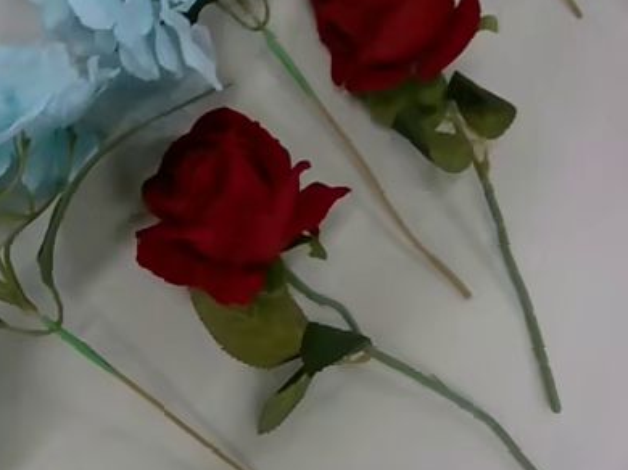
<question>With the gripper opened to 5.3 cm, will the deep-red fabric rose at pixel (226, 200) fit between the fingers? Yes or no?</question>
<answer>no</answer>
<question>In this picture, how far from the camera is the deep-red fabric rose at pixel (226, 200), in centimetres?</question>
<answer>25.7 cm</answer>
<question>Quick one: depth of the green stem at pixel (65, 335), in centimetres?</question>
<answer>26.7 cm</answer>
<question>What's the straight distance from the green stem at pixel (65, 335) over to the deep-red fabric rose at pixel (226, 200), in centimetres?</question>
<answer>8.9 cm</answer>
